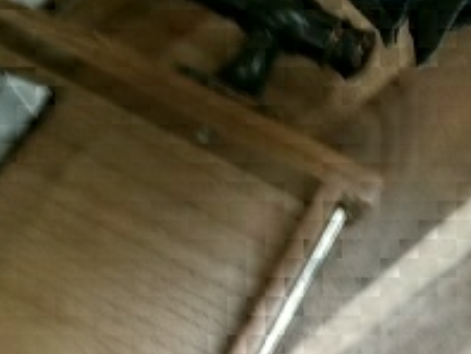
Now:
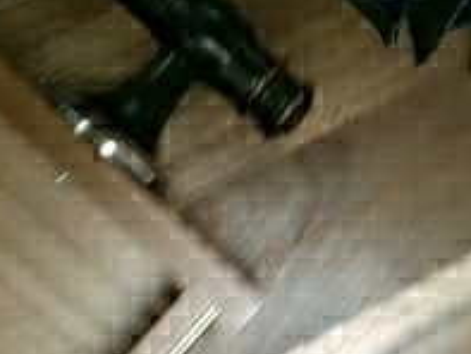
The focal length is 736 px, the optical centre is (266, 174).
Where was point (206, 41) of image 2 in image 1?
[281, 14]
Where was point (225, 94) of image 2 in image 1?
[306, 55]
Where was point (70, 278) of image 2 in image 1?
[210, 238]
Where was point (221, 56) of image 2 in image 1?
[296, 20]
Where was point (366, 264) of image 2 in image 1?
[446, 174]
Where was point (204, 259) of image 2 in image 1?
[328, 160]
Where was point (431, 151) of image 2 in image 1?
out of view
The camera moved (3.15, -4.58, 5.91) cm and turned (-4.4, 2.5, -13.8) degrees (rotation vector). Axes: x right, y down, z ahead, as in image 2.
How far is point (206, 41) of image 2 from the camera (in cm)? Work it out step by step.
Match in image 1: (281, 14)
Lens distortion: small
Without the rotation = (281, 14) rotated by (4.4, -2.5, 13.8) degrees = (294, -41)
Parallax in x = 294 - 206 = 88 px
Pixels from centre = 294 - 266 = 28 px
Depth = (focal length * move right - pixels from centre * move ahead) / parallax = (736 * 3.15 - 28 * 5.91) / 88 = (2318.4 - 165.48) / 88 = 2152.92 / 88 = 24.5 cm
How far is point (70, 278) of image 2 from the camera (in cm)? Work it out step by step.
Match in image 1: (210, 238)
Lens distortion: small
Without the rotation = (210, 238) rotated by (4.4, -2.5, 13.8) degrees = (171, 163)
Parallax in y = 163 - 278 = -115 px
Pixels from centre = 163 - 174 = -11 px
Depth = (focal length * move down - pixels from centre * move ahead) / parallax = (736 * (-4.58) - (-11) * 5.91) / (-115) = (-3370.88 - (-65.01)) / (-115) = -3305.87 / (-115) = 28.7 cm
